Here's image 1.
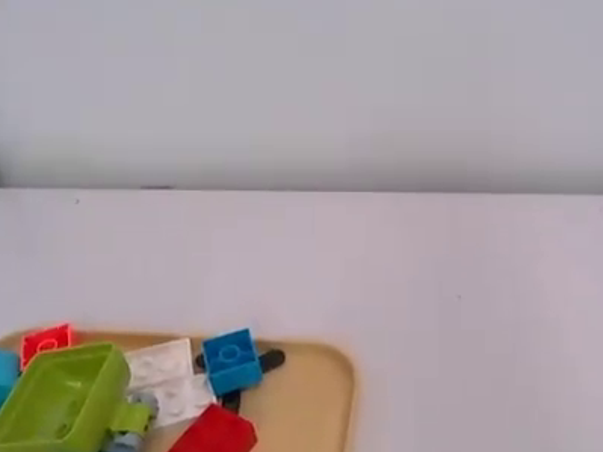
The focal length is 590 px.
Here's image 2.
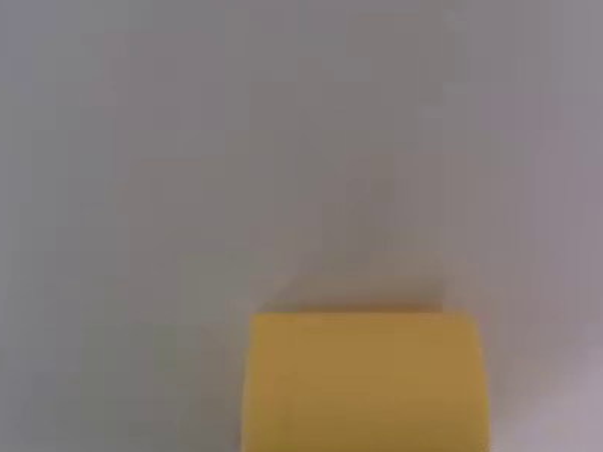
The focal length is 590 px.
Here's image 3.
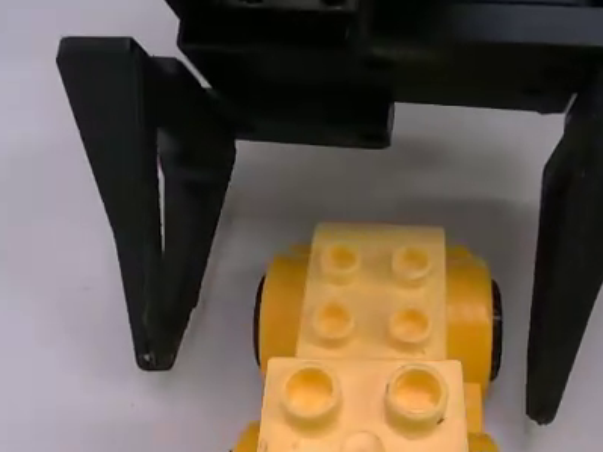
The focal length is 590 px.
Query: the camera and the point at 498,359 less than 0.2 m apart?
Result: yes
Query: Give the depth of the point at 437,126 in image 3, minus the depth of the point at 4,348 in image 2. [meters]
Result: 0.138 m
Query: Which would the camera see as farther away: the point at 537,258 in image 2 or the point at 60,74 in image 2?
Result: the point at 537,258 in image 2
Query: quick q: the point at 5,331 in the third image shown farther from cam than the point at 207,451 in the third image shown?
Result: yes
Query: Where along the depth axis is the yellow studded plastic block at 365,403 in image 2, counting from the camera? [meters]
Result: about 0.074 m
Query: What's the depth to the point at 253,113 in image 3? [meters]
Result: about 0.176 m
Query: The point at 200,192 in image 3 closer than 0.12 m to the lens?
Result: no
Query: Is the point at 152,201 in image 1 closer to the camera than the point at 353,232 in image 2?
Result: no
